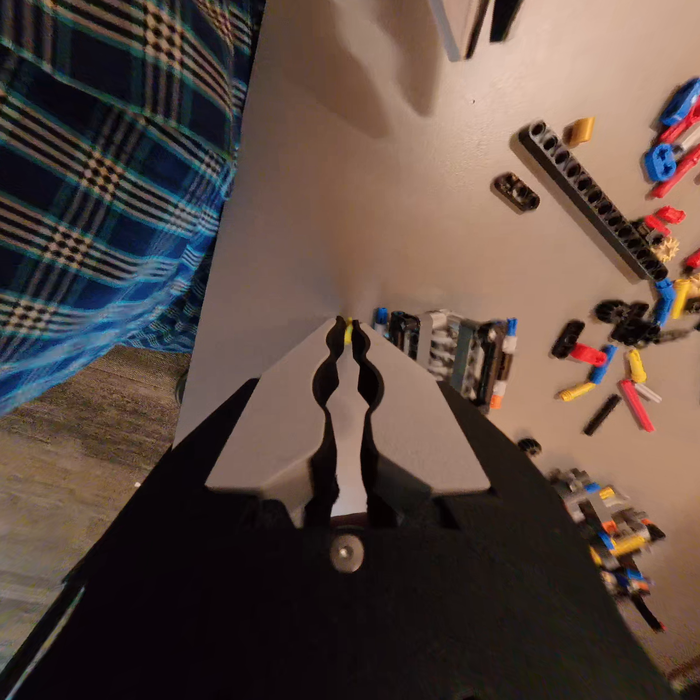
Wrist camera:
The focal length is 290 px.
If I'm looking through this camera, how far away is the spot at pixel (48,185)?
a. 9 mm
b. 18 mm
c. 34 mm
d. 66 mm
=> d
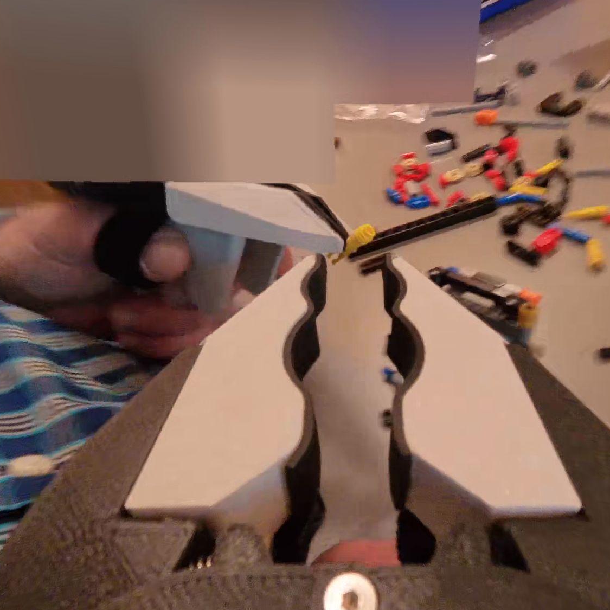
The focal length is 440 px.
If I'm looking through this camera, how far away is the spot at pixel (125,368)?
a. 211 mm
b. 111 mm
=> a
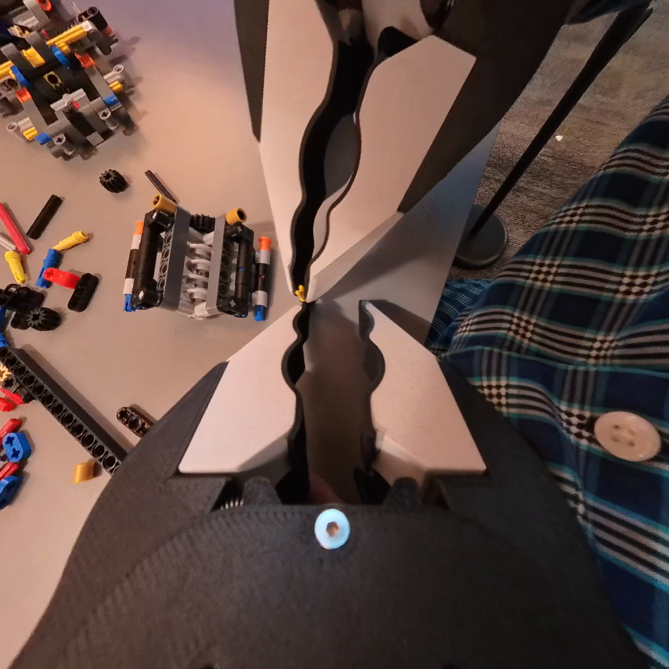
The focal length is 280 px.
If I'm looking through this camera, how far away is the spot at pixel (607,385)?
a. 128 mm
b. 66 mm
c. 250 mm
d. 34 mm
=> b
